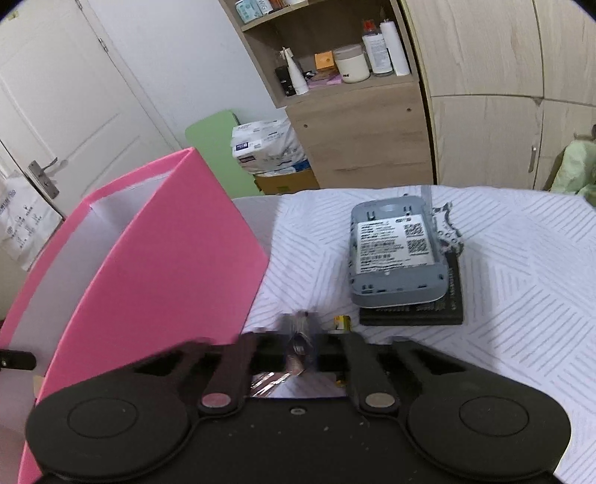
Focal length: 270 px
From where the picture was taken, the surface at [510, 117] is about 585 mm away.
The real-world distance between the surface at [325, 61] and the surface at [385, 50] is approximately 238 mm.
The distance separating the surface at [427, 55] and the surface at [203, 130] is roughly 1270 mm.
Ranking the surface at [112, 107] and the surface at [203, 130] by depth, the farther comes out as the surface at [203, 130].
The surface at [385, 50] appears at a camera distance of 665 mm.
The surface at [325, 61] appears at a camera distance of 816 mm.
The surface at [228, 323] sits 180 mm from the camera.
